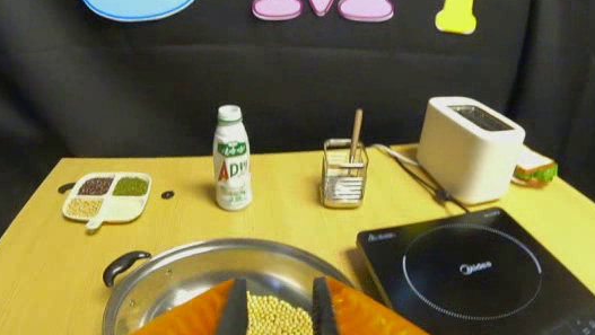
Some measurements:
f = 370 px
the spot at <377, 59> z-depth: 855 mm
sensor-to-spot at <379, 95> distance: 901 mm
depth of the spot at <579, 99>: 1031 mm
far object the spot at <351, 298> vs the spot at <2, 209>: the spot at <2, 209>
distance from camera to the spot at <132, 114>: 766 mm
